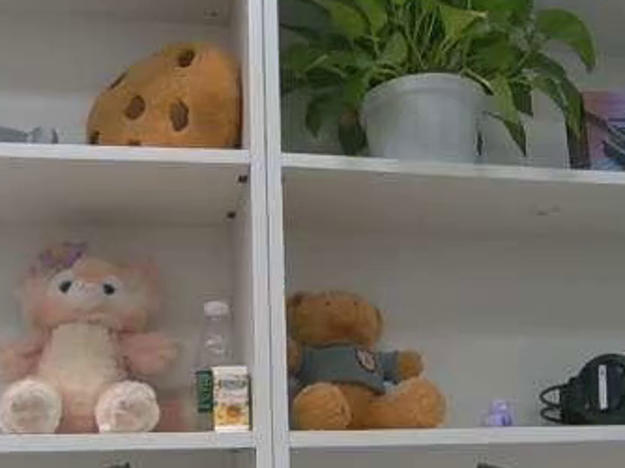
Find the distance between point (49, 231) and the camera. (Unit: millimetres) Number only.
1076

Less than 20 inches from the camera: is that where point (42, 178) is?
no

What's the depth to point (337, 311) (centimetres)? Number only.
103.2

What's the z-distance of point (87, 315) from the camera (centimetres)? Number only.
93.4

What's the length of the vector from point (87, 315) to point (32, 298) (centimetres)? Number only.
8.4

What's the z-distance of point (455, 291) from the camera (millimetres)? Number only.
1199

